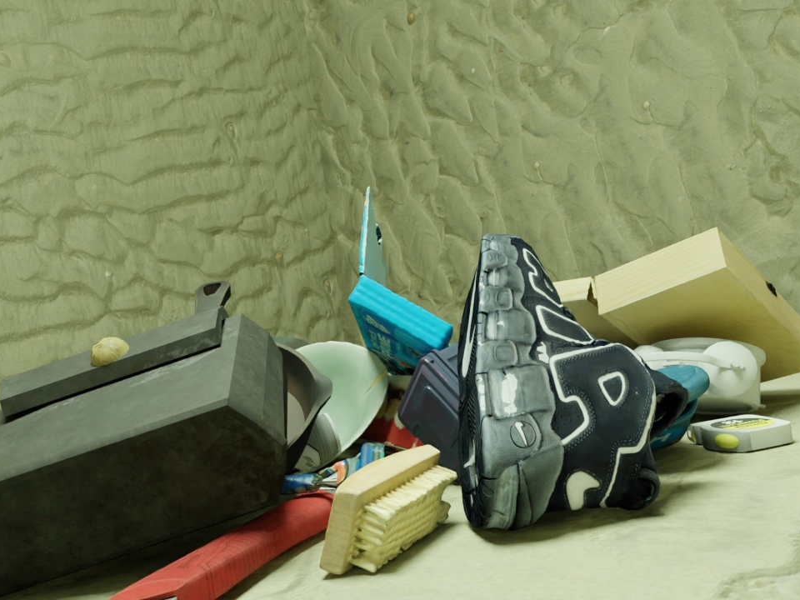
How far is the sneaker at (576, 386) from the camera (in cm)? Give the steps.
Edge pixels: (509, 234), (509, 530)
Actual span across the line of sight ≈ 20.4 cm
Span in pixels = 530 − 234 = 296 px
Focal length ≈ 760 px
Distance from the camera = focal length × actual span / span in pixels = 760 × 20.4 / 296 = 52.4 cm
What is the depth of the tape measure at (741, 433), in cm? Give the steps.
Edge pixels: (691, 441), (791, 426)
Actual span across the line of sight ≈ 8.2 cm
Span in pixels = √((791 − 691)² + (441 − 426)²) = 101 px
Distance from the camera = focal length × actual span / span in pixels = 760 × 8.2 / 101 = 61.7 cm
